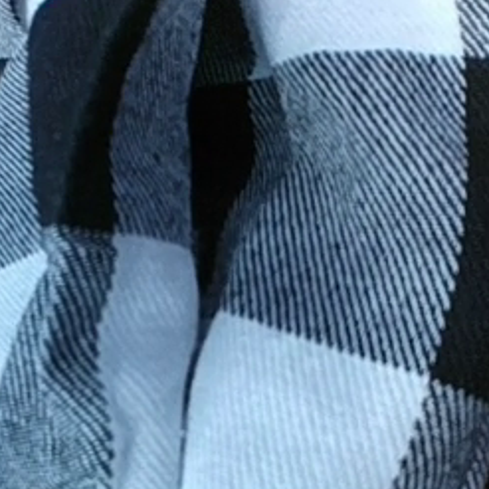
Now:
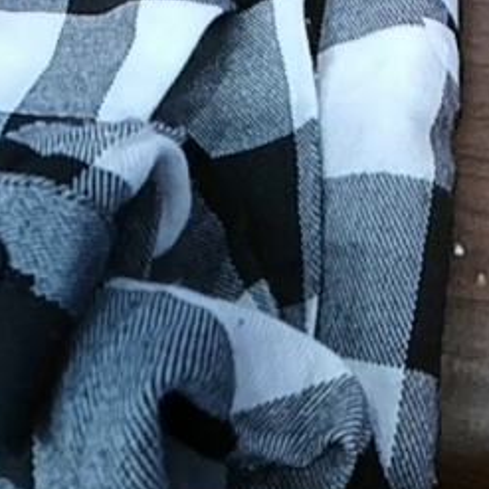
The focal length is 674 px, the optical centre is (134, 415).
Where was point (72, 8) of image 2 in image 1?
out of view
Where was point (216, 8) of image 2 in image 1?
out of view
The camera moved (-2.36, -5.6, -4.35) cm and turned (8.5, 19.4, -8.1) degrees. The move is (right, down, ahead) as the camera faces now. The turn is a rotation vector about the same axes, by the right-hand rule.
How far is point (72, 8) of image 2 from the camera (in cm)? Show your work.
Match in image 1: out of view, so can't triangulate
Depth by eye ≈ 17.0 cm
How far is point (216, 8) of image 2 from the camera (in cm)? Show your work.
Match in image 1: out of view, so can't triangulate
Depth by eye ≈ 13.7 cm
